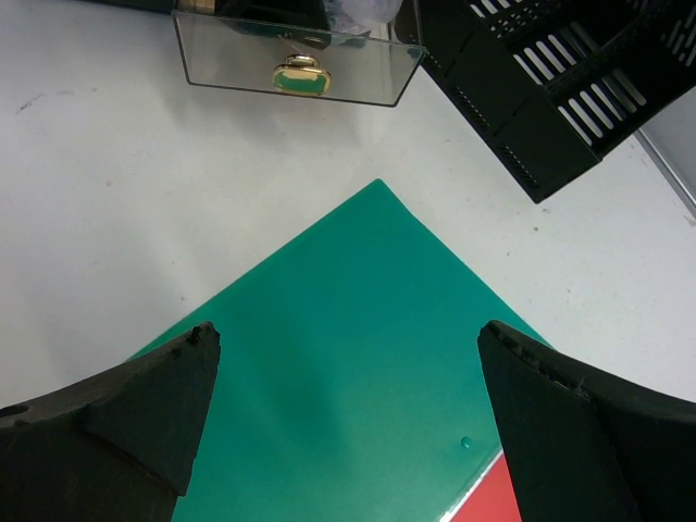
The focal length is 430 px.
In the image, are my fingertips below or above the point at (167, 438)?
above

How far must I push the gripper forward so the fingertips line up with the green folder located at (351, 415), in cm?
4.9 cm

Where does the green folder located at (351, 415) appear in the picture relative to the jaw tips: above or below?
below

